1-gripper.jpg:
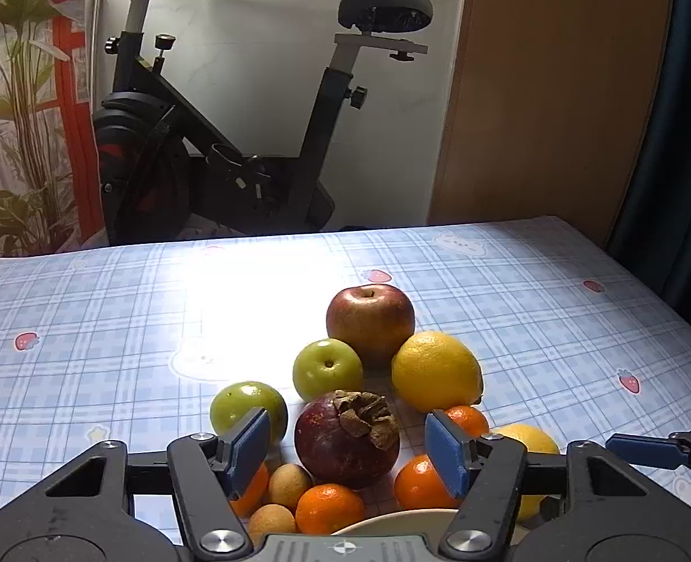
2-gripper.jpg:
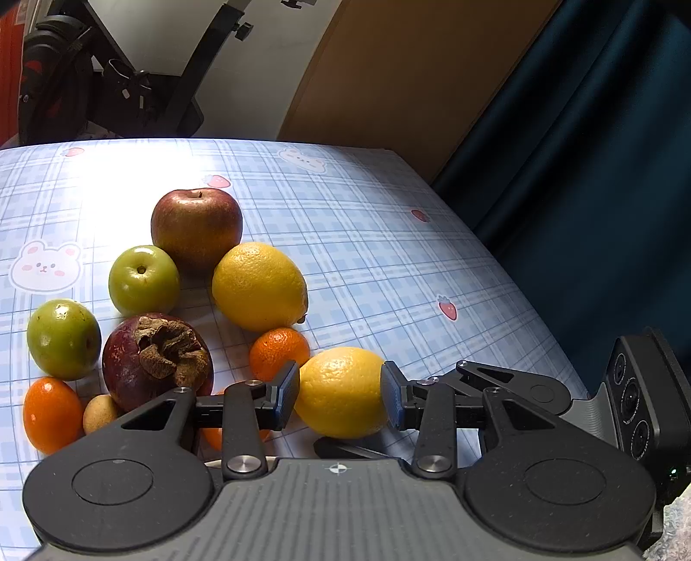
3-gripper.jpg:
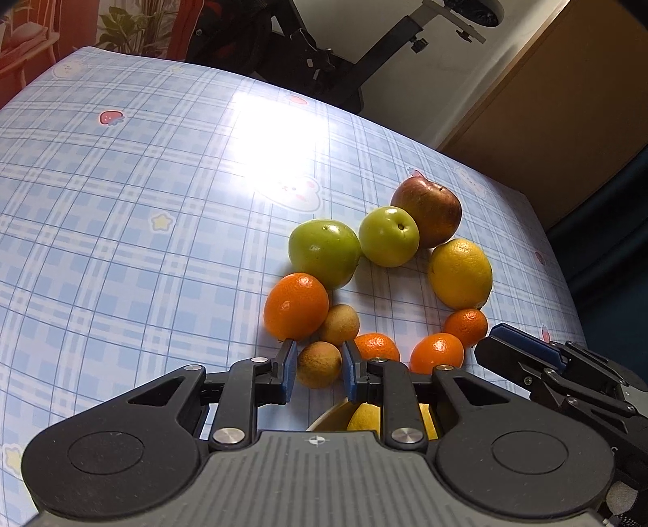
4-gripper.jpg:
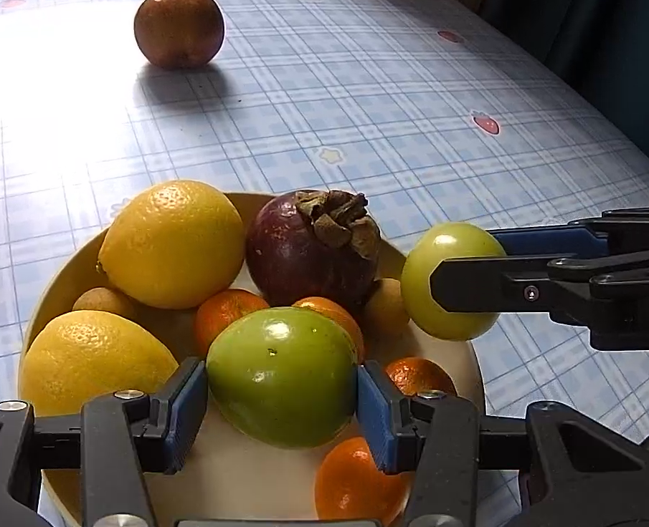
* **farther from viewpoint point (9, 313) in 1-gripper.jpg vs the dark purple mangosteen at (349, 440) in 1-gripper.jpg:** point (9, 313) in 1-gripper.jpg
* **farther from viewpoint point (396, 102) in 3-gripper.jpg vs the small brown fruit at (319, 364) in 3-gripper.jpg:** point (396, 102) in 3-gripper.jpg
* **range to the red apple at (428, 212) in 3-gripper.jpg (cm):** 23.4
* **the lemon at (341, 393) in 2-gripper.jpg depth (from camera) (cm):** 14.4
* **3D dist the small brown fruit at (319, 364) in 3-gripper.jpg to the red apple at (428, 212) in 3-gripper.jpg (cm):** 15.8
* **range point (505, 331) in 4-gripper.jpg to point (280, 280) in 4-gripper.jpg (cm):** 14.1
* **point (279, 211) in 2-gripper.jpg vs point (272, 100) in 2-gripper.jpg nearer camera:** point (279, 211) in 2-gripper.jpg
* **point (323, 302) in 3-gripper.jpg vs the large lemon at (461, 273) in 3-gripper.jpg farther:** large lemon at (461, 273) in 3-gripper.jpg
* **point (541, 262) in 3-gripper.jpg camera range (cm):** 40.6
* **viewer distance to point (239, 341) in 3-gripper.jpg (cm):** 17.4
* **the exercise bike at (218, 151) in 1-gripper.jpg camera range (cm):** 83.1
